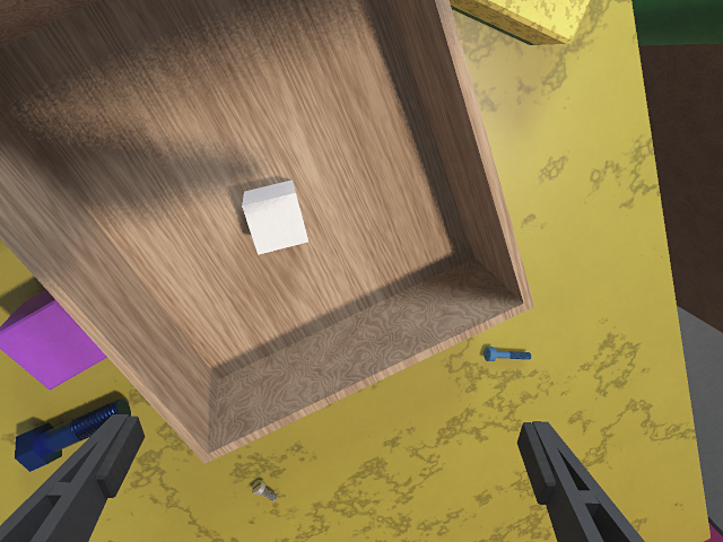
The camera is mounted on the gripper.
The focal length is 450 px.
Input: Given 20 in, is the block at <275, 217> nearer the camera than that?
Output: Yep.
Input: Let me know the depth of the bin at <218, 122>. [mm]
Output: 252 mm.
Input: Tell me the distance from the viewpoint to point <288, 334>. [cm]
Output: 31.8 cm.
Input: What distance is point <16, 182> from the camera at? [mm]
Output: 210 mm.
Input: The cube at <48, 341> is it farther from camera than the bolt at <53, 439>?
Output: Nope.
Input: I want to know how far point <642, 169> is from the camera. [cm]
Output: 32.0 cm.
